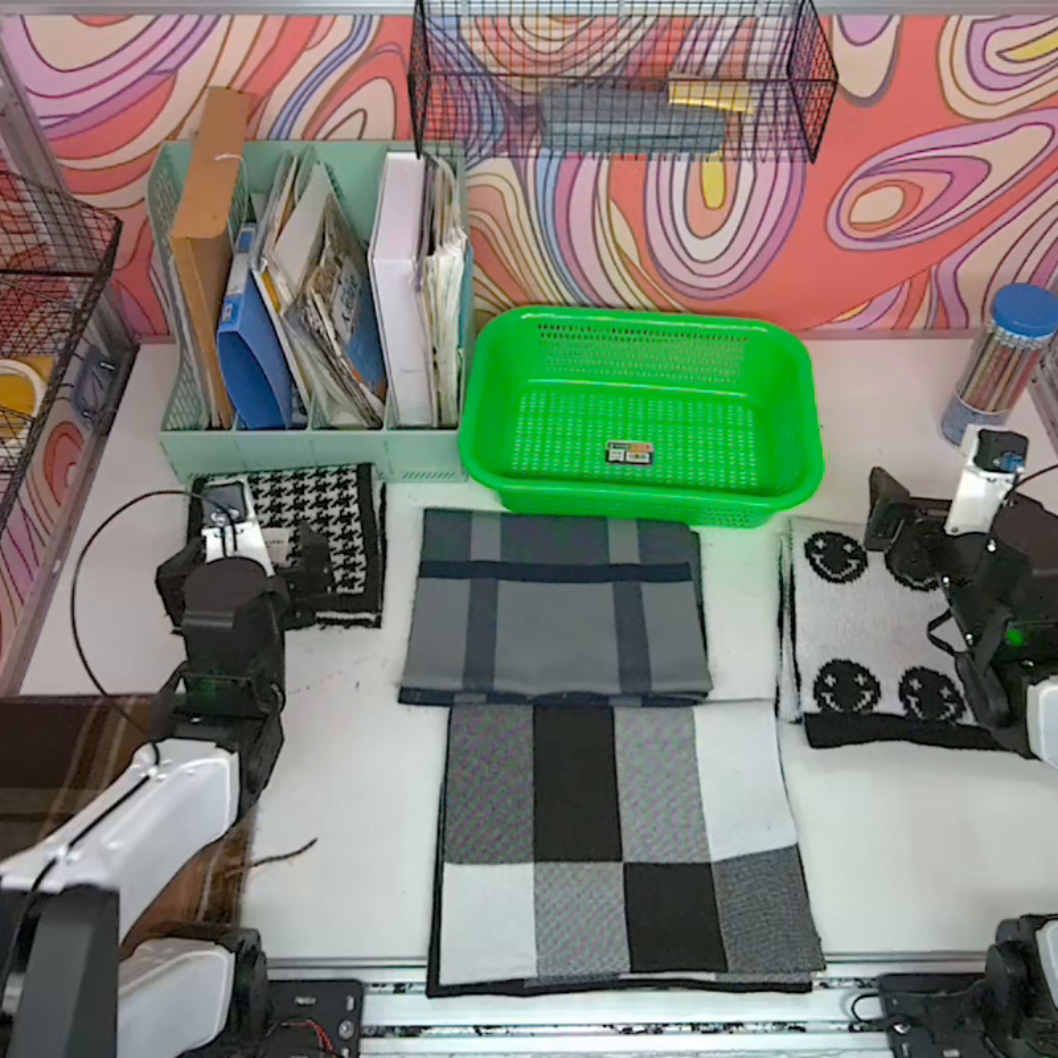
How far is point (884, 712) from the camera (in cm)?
86.9
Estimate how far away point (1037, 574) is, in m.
0.667
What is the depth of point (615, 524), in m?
1.019
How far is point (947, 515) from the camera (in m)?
0.794
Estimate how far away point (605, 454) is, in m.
1.104
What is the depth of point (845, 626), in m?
0.923
